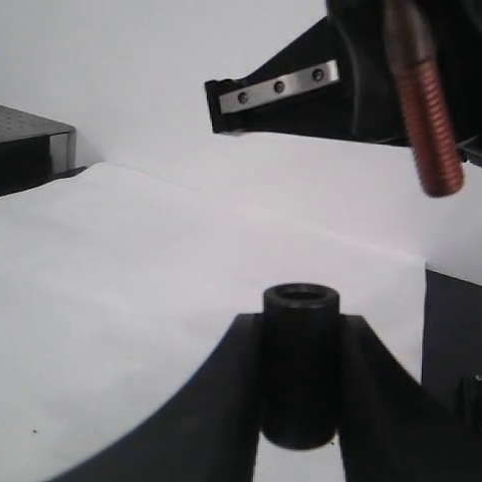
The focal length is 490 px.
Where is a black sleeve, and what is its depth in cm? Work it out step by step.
Pixel: (299, 367)
Opposite edges: (300, 283), (300, 450)
Size in the image = 450 - 283 = 167 px
Real size ≈ 3.5 cm
Distance = focal length × real size / size in the image = 490 × 3.5 / 167 = 10.3 cm
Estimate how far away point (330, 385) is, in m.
0.10
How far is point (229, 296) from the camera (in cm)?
56.1
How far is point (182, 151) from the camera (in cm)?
78.2
